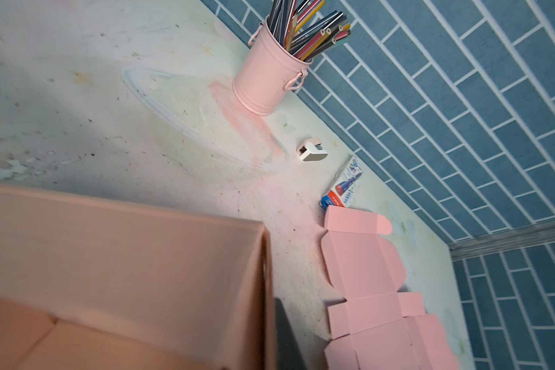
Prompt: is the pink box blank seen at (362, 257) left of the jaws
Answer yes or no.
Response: No.

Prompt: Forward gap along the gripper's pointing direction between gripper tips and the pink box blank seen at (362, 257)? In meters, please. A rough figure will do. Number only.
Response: 0.23

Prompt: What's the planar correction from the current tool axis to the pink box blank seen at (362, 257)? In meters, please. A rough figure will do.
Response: 0.18 to the right / 0.19 down

